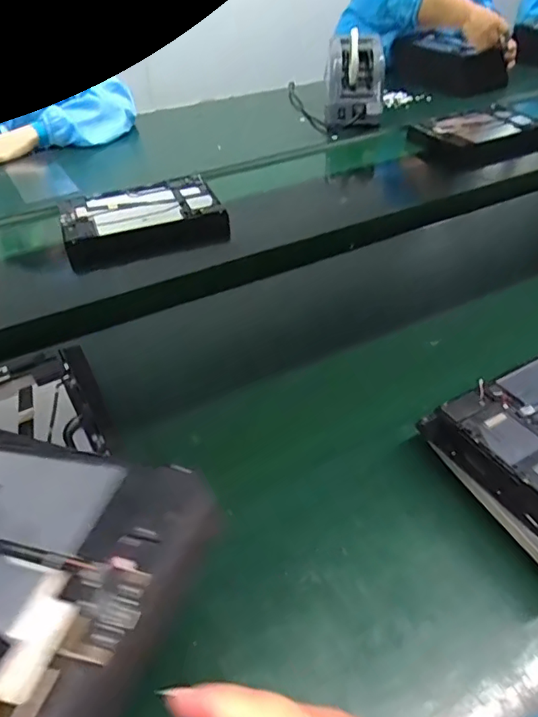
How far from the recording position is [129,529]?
0.240m

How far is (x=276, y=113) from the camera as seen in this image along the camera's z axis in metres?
1.210

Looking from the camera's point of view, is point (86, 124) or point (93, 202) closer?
point (93, 202)

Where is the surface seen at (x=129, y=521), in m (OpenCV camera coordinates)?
(-0.065, 0.075, 0.243)

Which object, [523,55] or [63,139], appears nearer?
[63,139]

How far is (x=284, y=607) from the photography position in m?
0.383

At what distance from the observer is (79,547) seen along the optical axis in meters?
0.241

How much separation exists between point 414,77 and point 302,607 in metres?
1.451

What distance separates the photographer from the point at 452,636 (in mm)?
373

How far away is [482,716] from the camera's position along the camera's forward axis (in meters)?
0.336

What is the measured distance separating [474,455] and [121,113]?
3.286 ft

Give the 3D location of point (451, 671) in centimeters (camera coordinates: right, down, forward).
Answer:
(12.4, 21.2, 35.6)

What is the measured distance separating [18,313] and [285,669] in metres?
1.208

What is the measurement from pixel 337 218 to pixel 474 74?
498 mm

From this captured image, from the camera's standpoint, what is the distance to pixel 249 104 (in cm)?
121.3

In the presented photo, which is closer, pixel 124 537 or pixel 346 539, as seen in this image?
pixel 124 537

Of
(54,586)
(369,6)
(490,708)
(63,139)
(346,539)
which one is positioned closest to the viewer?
(54,586)

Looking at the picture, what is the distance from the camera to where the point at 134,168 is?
112.1 cm

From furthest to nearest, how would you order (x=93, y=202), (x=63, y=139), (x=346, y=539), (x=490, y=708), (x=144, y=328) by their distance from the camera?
(x=63, y=139)
(x=93, y=202)
(x=144, y=328)
(x=346, y=539)
(x=490, y=708)

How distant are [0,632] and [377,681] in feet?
0.816

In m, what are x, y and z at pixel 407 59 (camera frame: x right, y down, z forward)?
(0.368, -0.794, 1.395)

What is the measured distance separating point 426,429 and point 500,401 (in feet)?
0.215

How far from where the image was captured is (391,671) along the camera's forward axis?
0.357m
